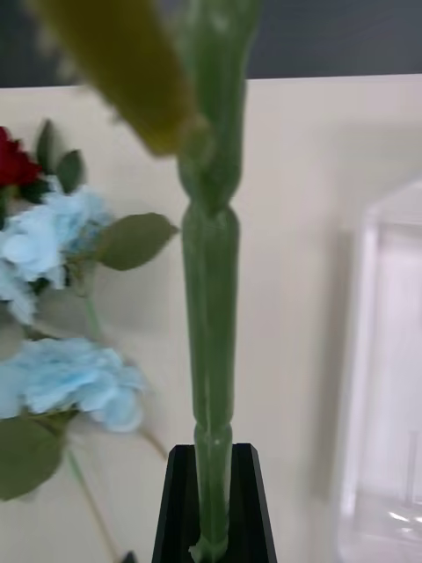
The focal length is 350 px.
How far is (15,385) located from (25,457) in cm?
12.6

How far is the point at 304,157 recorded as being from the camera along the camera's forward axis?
1.258ft

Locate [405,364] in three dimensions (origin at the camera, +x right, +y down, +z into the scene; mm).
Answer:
(200, 82, 344)

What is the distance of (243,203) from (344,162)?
0.118 m

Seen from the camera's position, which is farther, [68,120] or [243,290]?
[68,120]

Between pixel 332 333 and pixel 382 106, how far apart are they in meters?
0.255

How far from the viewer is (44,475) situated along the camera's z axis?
395mm

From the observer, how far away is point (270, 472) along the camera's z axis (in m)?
0.362

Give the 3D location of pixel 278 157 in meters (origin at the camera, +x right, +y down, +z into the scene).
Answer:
(0.081, -0.140, 0.388)

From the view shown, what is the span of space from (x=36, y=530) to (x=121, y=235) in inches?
13.93

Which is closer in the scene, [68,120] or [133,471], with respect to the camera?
[133,471]

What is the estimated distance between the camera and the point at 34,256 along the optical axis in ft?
0.978

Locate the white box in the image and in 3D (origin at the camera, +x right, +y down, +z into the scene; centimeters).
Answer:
(387, 369), at (18.3, 8.8, 34.7)

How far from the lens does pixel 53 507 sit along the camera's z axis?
1.289ft

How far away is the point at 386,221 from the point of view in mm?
364

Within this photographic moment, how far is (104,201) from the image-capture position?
408 mm

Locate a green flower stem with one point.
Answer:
(212,290)

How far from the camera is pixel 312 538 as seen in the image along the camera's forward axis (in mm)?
351

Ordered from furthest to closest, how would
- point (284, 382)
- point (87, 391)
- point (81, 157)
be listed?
point (81, 157), point (284, 382), point (87, 391)
